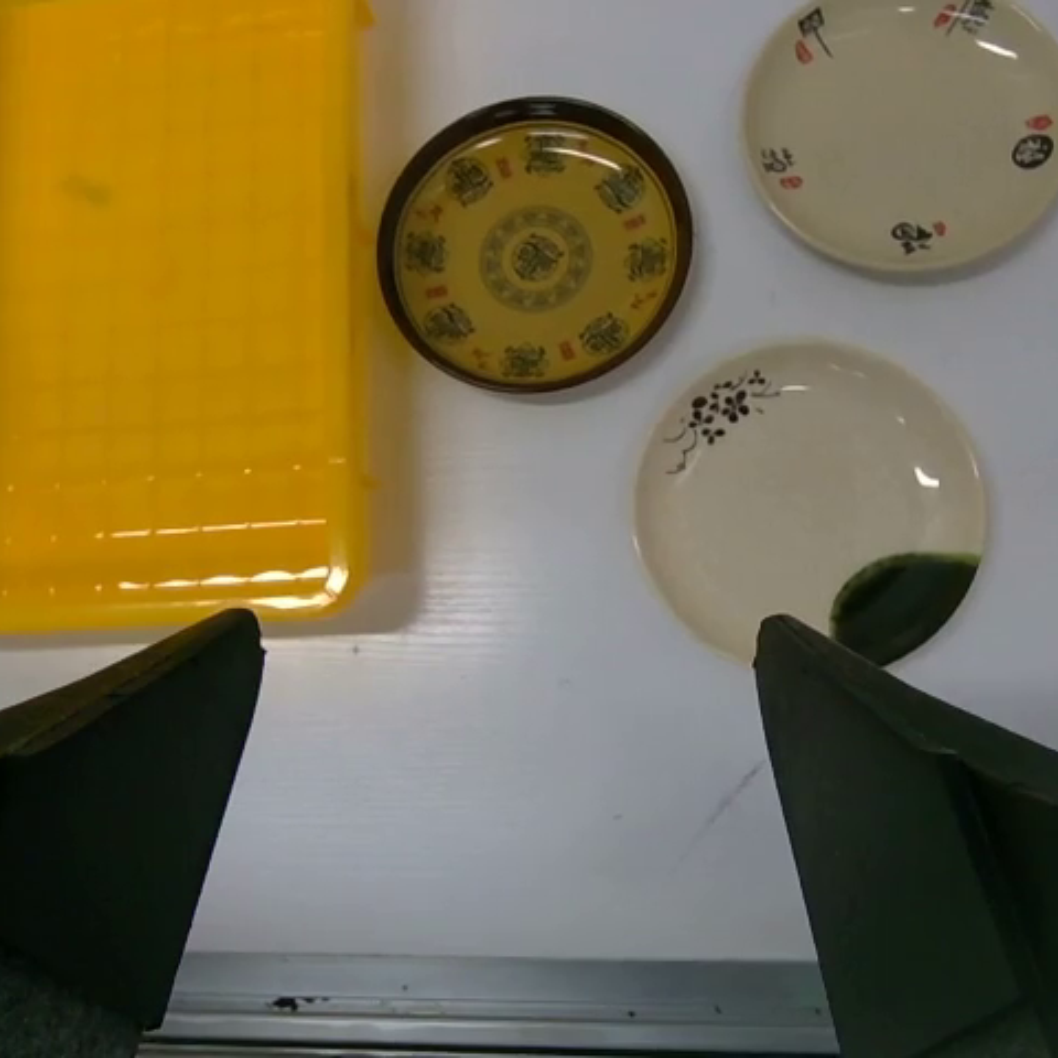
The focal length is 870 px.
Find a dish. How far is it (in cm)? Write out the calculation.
Pixel: (810, 486)
Edges: (638, 496), (986, 507)
Apparent size = sqrt((986 - 638)^2 + (507 - 496)^2) = 348 px
Actual size ≈ 15.4 cm
Distance from the camera = focal length * actual size / apparent size = 870 * 15.4 / 348 = 38.5 cm
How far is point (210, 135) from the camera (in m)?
0.457
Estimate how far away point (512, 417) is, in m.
0.415
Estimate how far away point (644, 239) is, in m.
0.418
